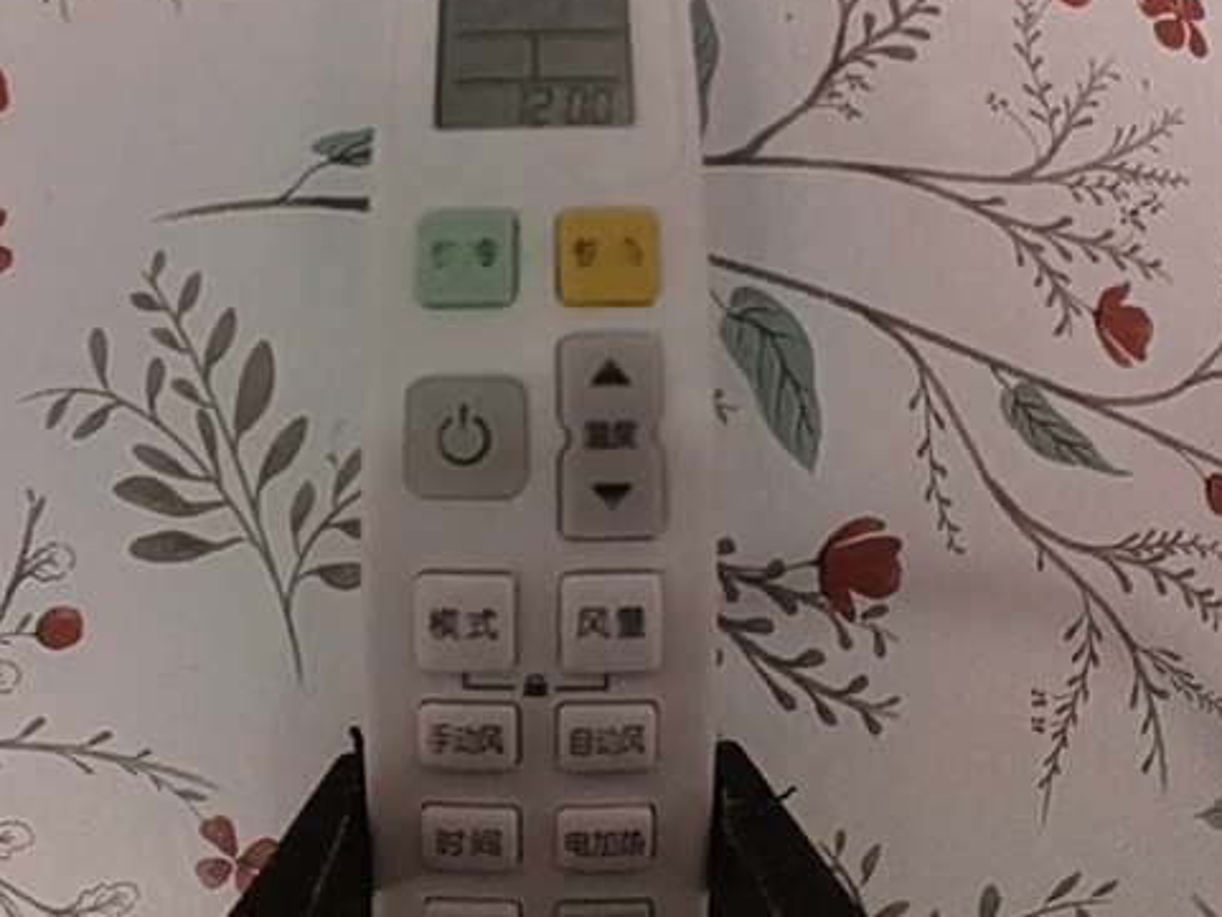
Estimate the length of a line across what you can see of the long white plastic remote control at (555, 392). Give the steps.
Real size ≈ 3.3 cm
Edge pixels: (374, 392), (710, 392)
Apparent size = 710 − 374 = 336 px
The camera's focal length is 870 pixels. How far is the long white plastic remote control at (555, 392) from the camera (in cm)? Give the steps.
Distance from the camera = focal length × real size / apparent size = 870 × 3.3 / 336 = 8.5 cm
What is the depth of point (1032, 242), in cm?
10.6
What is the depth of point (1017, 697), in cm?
9.6
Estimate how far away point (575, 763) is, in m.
0.078
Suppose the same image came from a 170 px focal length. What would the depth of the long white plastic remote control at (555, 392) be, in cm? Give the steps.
Distance from the camera = focal length × real size / apparent size = 170 × 3.3 / 336 = 1.7 cm
